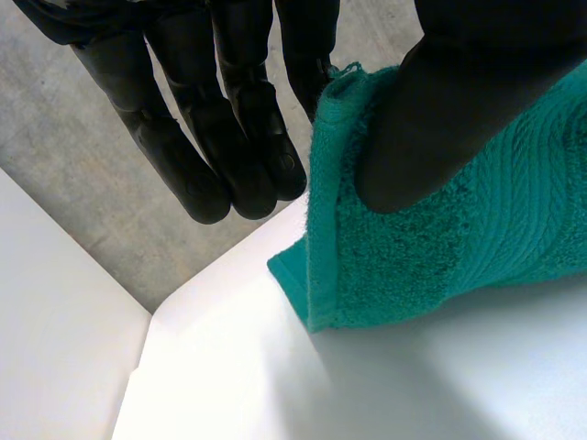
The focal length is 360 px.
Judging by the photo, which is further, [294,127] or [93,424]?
[294,127]

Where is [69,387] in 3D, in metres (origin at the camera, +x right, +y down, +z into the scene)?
(-0.218, 0.159, 0.346)

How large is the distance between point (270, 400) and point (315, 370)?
4.1 cm

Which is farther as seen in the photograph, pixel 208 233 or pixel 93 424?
pixel 208 233

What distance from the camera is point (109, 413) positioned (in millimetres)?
363

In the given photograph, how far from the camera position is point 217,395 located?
30.3 centimetres

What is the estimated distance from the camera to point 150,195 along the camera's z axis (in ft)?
1.827

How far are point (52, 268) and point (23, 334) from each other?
12.2cm

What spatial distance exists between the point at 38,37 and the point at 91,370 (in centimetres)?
43.1

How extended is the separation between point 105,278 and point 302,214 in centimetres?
31.2

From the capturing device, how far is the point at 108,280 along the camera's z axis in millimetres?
539

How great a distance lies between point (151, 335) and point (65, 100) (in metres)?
0.350

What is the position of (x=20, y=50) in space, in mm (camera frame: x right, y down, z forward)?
(-360, -227, 470)

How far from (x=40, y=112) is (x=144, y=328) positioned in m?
0.338

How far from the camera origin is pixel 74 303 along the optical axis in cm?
43.6

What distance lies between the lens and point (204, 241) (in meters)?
0.597

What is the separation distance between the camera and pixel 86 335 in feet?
1.369

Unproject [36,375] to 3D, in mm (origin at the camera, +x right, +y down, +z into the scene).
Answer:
(-235, 139, 325)

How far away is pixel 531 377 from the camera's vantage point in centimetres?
16.3

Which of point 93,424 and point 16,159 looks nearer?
point 93,424

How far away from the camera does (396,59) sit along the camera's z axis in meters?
0.587
